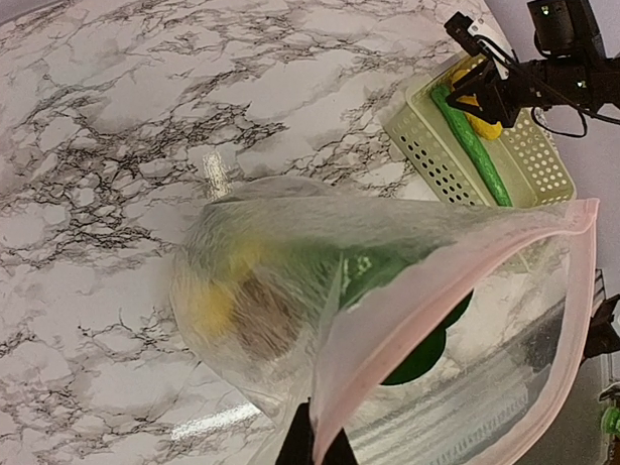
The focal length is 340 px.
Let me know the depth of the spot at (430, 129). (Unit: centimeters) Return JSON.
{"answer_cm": 37.2}
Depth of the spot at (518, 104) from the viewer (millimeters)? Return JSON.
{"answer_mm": 341}
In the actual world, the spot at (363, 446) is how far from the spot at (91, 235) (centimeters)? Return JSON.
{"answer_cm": 41.3}
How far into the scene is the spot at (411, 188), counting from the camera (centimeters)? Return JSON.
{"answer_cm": 44.1}
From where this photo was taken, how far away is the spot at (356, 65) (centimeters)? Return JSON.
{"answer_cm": 45.1}
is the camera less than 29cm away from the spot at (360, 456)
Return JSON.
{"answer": false}
